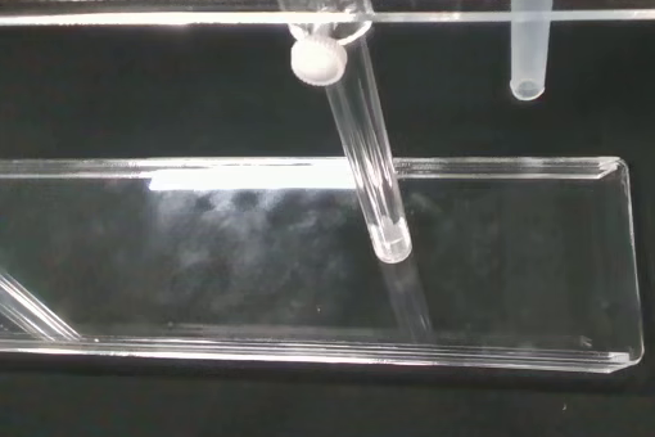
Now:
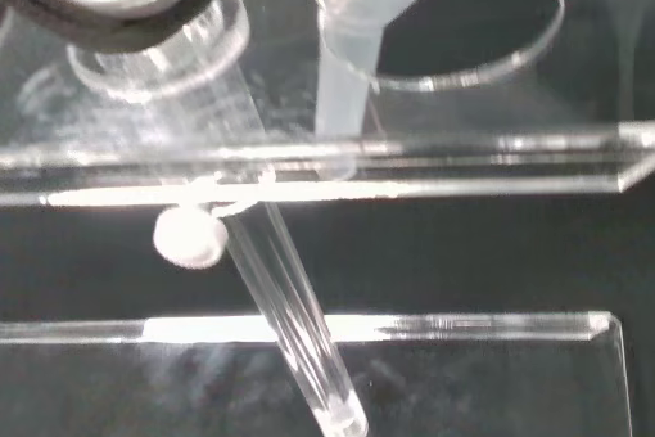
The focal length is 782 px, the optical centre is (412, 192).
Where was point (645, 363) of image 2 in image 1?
[648, 198]
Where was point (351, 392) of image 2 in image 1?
[401, 216]
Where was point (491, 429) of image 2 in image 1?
[515, 250]
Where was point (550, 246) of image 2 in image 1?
[568, 100]
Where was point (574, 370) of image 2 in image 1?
[587, 204]
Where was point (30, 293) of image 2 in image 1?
[95, 132]
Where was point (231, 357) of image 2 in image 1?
[286, 190]
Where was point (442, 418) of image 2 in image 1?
[473, 240]
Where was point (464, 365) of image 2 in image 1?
[492, 199]
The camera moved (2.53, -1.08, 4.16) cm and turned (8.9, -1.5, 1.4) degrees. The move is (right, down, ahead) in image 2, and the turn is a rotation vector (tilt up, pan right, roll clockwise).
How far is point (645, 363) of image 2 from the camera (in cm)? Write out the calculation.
Same point in image 1: (648, 198)
Lens distortion: small
Corrected for the turn = (648, 198) rotated by (-8.9, 1.5, -1.4) degrees = (675, 315)
Disparity in y = 315 - 363 = -48 px
Pixels from centre = 315 - 192 = 123 px
Depth = (focal length · move down - pixels from centre · move ahead) / disparity = (782 · (-1.08) - 123 · 4.16) / (-48) = (-844.56 - 511.68) / (-48) = -1356.24 / (-48) = 28.3 cm
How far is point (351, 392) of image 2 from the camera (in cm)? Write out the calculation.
Same point in image 1: (401, 216)
Lens distortion: small
Corrected for the turn = (401, 216) rotated by (-8.9, 1.5, -1.4) degrees = (424, 339)
Disparity in x = 424 - 351 = 73 px
Pixels from centre = 424 - 412 = 12 px
Depth = (focal length · move right - pixels from centre · move ahead) / disparity = (782 · 2.53 - 12 · 4.16) / 73 = (1978.46 - 49.92) / 73 = 1928.54 / 73 = 26.4 cm
